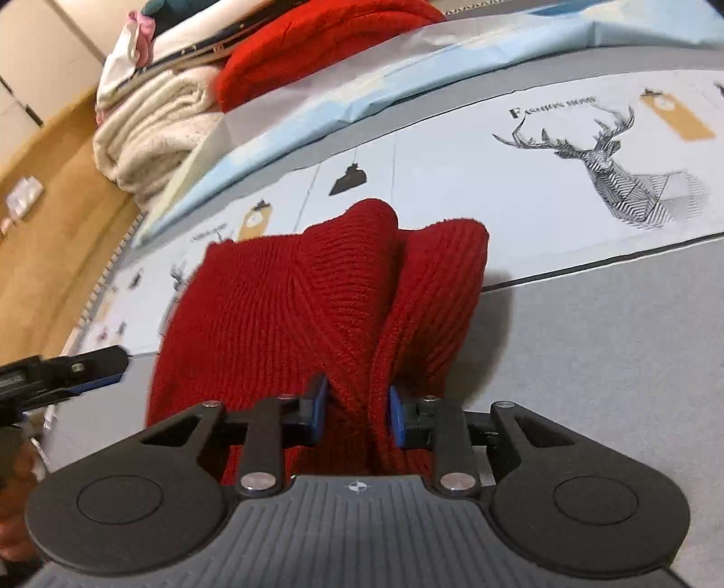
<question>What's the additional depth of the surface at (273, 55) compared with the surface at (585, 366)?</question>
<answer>40.0 centimeters</answer>
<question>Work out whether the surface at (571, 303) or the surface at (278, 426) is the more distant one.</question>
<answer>the surface at (571, 303)</answer>
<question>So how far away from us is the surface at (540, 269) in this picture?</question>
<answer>22.2 centimeters</answer>
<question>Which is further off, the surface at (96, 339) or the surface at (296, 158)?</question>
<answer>the surface at (96, 339)</answer>
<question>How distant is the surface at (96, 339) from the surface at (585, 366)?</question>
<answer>95.8 centimeters</answer>
